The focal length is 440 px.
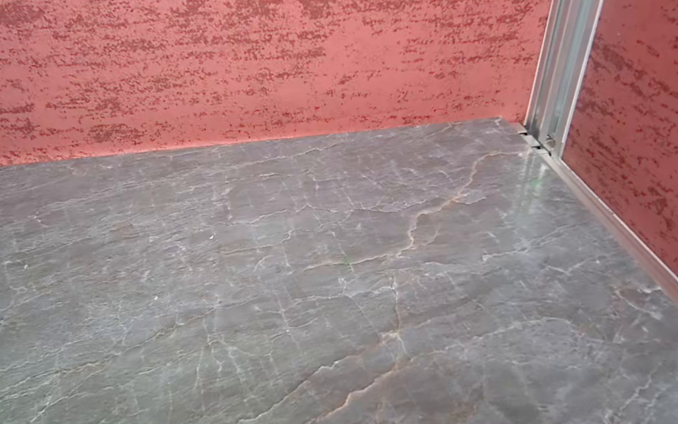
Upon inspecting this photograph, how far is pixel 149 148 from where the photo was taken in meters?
0.462

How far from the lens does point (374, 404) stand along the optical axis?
0.740 feet

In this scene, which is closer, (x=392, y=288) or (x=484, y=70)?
(x=392, y=288)

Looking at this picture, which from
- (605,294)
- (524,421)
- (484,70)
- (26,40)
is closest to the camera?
(524,421)

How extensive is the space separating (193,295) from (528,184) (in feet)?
0.908

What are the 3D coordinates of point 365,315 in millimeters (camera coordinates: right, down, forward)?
(16, 60, 270)

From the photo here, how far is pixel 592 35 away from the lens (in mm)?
424

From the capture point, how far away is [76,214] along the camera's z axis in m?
0.362

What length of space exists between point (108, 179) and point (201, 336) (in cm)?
21.5

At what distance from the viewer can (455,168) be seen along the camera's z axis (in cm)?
39.5

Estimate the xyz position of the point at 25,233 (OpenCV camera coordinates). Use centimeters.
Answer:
(-24.5, 1.6, 34.3)

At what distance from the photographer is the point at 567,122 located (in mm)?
472

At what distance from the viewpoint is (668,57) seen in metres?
0.345

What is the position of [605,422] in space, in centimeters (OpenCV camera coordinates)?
(12.9, 9.6, 21.4)

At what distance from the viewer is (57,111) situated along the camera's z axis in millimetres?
437

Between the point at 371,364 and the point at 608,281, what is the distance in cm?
16.5

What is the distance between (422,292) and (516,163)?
18.0 centimetres

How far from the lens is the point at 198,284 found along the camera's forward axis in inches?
11.61

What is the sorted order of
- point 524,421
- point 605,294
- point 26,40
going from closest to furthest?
point 524,421, point 605,294, point 26,40

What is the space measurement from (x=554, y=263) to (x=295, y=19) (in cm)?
29.7

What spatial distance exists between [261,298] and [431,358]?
4.40 inches

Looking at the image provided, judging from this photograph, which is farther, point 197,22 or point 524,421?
point 197,22
